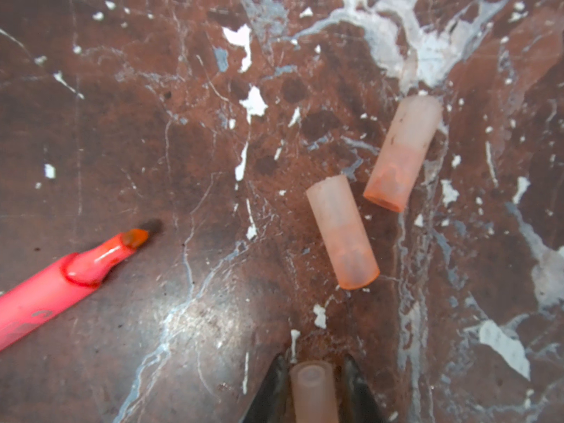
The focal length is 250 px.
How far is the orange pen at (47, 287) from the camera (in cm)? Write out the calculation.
Physical size ~ 1.5 cm
Opposite edges: (38, 273), (62, 311)
Size in the image = sqrt((62 - 38)**2 + (311 - 273)**2) = 45 px
Distance from the camera = focal length * physical size / size in the image = 250 * 1.5 / 45 = 8.3 cm
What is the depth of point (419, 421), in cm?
9.8
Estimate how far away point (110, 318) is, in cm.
9.8
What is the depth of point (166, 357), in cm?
9.8
